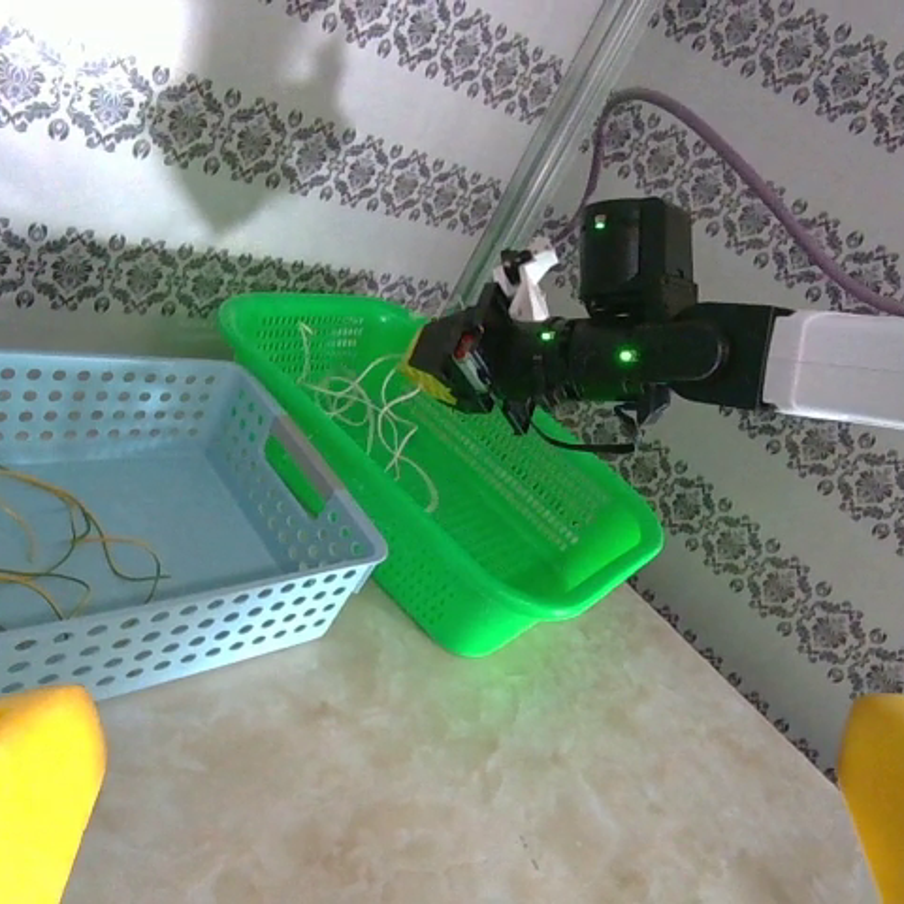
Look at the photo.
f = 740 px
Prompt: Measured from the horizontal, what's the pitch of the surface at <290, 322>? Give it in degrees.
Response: Approximately 76°.

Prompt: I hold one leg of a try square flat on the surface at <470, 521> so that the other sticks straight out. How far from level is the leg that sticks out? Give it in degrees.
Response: Approximately 89°.

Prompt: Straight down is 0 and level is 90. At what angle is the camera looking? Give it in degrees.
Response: Approximately 62°.

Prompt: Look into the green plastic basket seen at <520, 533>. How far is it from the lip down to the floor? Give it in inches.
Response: Approximately 3.7 inches.

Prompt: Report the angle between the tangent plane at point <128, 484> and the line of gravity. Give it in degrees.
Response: Approximately 89°.

